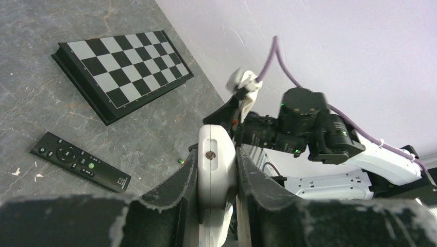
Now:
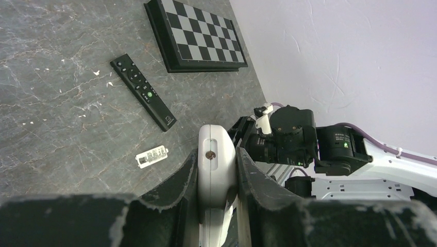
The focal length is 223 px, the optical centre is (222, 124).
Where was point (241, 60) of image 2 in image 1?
[185, 73]
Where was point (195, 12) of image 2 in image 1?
[117, 42]
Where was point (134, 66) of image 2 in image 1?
[62, 142]
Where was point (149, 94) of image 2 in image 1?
[91, 165]
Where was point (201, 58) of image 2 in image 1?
[139, 96]
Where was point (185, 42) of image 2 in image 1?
[115, 86]
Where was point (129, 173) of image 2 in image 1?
out of view
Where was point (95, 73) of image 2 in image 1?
[15, 174]
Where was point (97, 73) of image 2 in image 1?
[17, 172]
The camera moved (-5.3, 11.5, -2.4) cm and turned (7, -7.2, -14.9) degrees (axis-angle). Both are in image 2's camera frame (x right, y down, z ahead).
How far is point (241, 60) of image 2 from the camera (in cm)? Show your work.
In image 1: (185, 73)
Lens distortion: small
With the camera's turn undone = (185, 73) rotated by (-7, 7.2, 14.9) degrees = (224, 97)
Shift in y = 97 - 60 = 37 px
Pixels from centre = 97 - 124 = -27 px
Depth = (focal length * move down - pixels from centre * move ahead) / shift = (223 * 11.5 - (-27) * (-2.4)) / 37 = (2564.5 - 64.8) / 37 = 2499.7 / 37 = 67.6 cm
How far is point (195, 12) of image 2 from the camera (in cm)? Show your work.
In image 1: (117, 42)
Lens distortion: small
With the camera's turn undone = (117, 42) rotated by (-7, 7.2, 14.9) degrees = (171, 56)
Shift in y = 56 - 12 = 44 px
Pixels from centre = 56 - 124 = -68 px
Depth = (focal length * move down - pixels from centre * move ahead) / shift = (223 * 11.5 - (-68) * (-2.4)) / 44 = (2564.5 - 163.2) / 44 = 2401.3 / 44 = 54.6 cm
